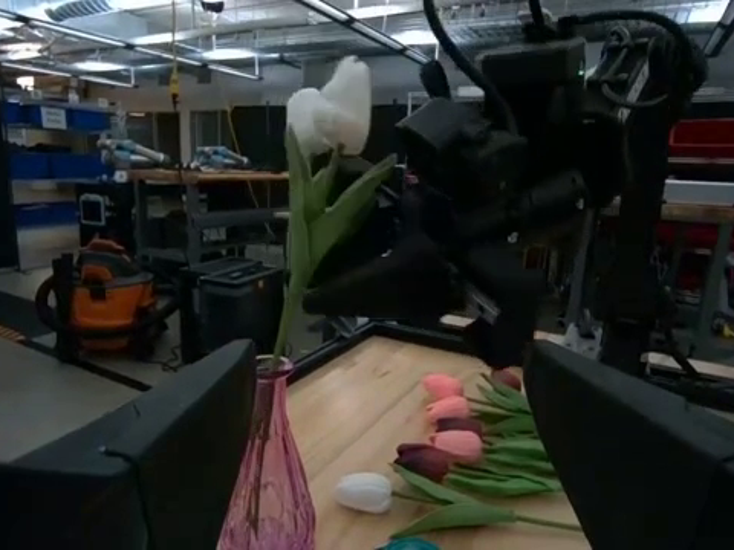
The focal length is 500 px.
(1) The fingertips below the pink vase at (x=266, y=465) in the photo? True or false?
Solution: false
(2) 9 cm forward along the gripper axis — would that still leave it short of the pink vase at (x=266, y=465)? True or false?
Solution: true
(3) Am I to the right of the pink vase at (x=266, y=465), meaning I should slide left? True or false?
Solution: true
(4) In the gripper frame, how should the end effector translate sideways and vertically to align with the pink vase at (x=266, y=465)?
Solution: left 6.9 cm and down 17.7 cm
